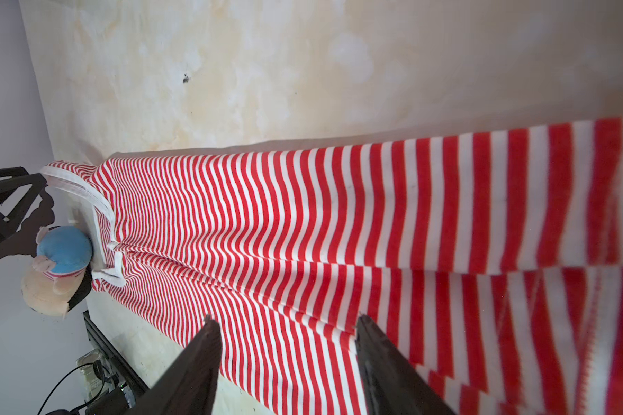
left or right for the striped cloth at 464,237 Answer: Should be right.
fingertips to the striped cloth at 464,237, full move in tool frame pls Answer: Move 6.9 centimetres to the right, 3.4 centimetres up and 1.6 centimetres forward.
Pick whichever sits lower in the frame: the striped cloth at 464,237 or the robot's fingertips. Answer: The robot's fingertips are lower in the frame.
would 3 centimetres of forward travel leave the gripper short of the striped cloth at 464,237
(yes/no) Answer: No.
